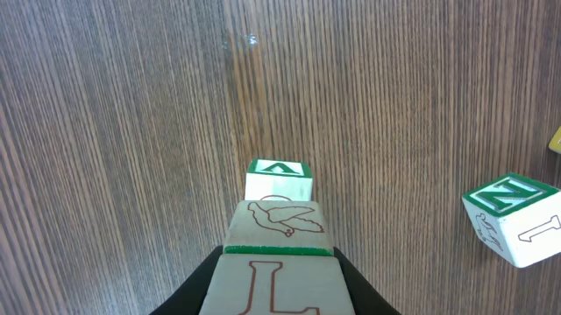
the cube at x=513, y=206 sideways correction: right: 11.1 centimeters
jaw tips to the cube at x=513, y=206 forward along the gripper's pointing direction: 4.0 centimeters
